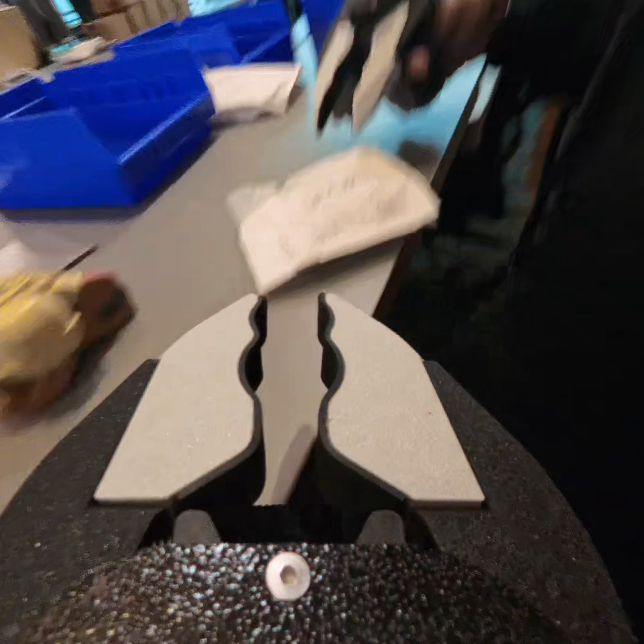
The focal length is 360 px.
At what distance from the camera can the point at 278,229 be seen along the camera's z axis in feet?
0.913

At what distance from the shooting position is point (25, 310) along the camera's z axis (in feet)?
0.607

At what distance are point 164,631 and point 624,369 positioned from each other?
203 millimetres

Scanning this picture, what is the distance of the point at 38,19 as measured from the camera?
2191 mm

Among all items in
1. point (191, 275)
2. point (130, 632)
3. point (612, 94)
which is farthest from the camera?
point (191, 275)

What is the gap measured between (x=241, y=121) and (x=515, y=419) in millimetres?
509

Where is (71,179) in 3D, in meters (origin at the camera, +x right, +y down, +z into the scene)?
(-0.279, -0.158, 0.383)

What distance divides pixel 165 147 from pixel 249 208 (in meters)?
0.164

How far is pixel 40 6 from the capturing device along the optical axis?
217.7 centimetres

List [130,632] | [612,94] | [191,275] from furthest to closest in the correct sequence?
[191,275], [612,94], [130,632]

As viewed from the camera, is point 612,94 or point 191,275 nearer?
point 612,94

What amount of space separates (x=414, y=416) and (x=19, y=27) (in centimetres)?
237.4

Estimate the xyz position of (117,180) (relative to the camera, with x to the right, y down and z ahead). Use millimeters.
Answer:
(-217, -148, 367)

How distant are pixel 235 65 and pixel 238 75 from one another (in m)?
0.119

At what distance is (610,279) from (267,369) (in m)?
0.178

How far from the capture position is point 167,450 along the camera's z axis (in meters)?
0.068

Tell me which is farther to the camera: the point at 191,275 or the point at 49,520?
the point at 191,275

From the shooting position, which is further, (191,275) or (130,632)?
(191,275)

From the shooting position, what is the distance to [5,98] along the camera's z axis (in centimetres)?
47.8

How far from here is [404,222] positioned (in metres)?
0.253

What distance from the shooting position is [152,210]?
37.6 centimetres

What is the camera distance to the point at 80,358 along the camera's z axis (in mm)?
240

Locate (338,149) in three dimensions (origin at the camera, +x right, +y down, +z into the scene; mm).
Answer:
(14, -184, 394)
